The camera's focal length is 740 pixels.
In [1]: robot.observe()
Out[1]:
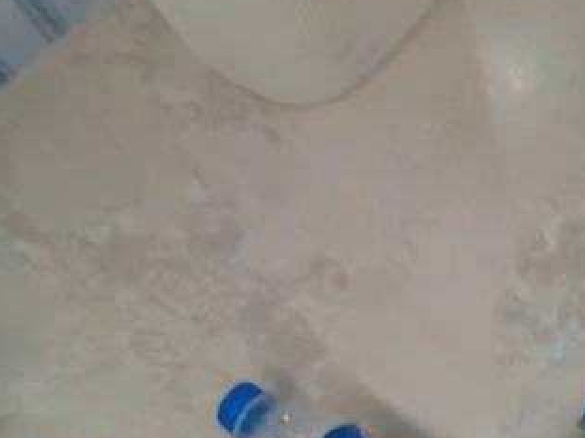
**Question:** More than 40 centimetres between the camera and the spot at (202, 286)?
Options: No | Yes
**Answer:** Yes

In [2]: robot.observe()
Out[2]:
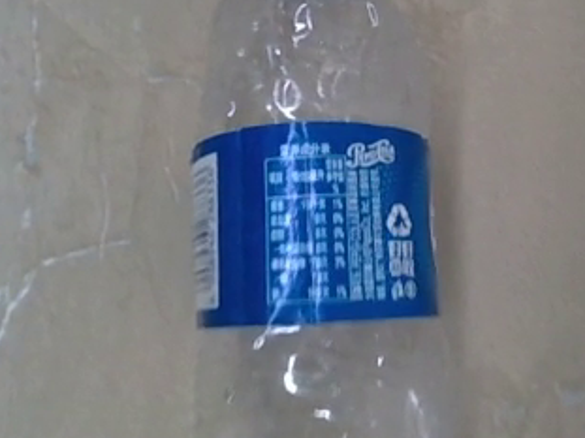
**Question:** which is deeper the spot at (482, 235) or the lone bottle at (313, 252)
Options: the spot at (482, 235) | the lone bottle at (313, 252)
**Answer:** the spot at (482, 235)

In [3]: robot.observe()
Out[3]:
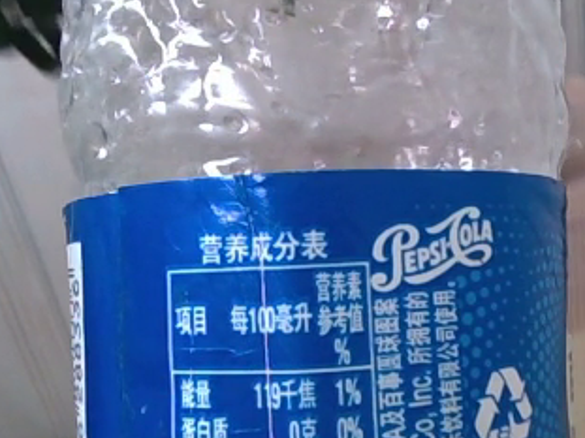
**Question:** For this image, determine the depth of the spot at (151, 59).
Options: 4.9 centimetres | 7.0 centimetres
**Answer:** 7.0 centimetres

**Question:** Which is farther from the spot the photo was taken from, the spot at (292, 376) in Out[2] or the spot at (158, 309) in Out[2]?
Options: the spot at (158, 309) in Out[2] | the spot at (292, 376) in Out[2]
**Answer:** the spot at (158, 309) in Out[2]

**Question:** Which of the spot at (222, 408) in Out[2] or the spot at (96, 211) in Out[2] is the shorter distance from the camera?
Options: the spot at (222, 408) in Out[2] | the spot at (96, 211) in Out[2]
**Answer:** the spot at (222, 408) in Out[2]

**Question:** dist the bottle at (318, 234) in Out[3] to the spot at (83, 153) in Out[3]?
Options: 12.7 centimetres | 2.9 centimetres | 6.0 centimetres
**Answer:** 2.9 centimetres

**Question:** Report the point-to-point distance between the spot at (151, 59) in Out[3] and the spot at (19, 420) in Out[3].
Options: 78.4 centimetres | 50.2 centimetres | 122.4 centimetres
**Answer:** 78.4 centimetres

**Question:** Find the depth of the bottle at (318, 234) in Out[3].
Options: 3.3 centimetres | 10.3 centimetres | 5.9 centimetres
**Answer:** 5.9 centimetres

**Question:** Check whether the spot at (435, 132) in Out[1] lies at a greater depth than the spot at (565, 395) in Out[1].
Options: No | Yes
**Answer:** Yes

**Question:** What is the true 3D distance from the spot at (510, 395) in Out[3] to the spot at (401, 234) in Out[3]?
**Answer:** 1.7 centimetres.

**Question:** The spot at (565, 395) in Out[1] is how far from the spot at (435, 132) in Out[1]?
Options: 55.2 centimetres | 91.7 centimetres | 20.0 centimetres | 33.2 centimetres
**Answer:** 20.0 centimetres

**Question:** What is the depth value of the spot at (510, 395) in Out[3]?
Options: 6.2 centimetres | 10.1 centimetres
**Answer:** 6.2 centimetres

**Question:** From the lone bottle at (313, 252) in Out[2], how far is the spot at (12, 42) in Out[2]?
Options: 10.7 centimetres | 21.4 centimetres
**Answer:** 10.7 centimetres

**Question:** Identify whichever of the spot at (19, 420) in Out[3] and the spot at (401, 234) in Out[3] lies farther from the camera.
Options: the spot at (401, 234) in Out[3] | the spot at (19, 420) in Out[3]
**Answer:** the spot at (19, 420) in Out[3]

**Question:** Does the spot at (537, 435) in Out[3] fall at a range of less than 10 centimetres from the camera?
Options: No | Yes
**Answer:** Yes

